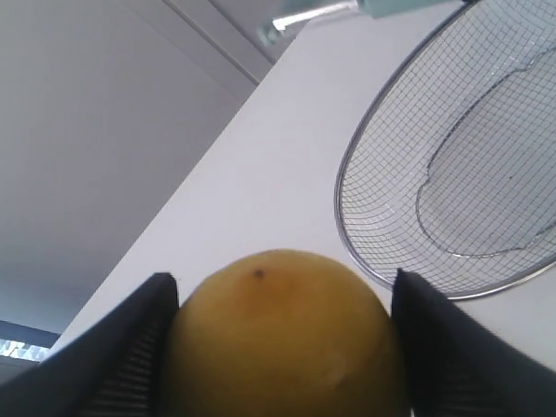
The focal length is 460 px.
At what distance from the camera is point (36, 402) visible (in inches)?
2.59

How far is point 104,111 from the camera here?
3.121 feet

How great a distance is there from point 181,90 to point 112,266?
48.0 cm

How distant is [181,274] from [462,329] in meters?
0.525

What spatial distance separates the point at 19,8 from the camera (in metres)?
0.790

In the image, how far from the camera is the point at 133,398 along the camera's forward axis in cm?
8.9

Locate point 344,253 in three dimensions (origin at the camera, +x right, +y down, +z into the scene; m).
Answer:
(0.065, 0.043, 0.447)

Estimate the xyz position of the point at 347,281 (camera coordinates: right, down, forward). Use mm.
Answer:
(15, 16, 103)

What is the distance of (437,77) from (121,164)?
0.792 meters

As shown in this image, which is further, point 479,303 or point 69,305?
point 69,305

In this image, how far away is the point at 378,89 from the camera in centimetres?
50.2

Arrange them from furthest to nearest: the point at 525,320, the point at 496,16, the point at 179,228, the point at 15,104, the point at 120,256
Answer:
the point at 120,256
the point at 15,104
the point at 179,228
the point at 496,16
the point at 525,320

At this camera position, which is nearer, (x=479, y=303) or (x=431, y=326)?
(x=431, y=326)

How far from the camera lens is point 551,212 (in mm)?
339

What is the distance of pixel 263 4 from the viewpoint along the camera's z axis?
987 mm

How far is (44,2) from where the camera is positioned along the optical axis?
0.802 metres

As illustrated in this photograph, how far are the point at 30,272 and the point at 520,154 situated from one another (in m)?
1.043

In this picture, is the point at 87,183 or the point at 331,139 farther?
the point at 87,183

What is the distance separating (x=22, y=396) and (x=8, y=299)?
1.173 m

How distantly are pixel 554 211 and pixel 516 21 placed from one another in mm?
167

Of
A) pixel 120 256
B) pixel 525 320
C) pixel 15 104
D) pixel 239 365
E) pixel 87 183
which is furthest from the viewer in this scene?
pixel 120 256

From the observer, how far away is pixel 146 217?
1137mm

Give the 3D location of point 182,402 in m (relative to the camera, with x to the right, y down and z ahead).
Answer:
(-0.018, 0.037, 0.092)
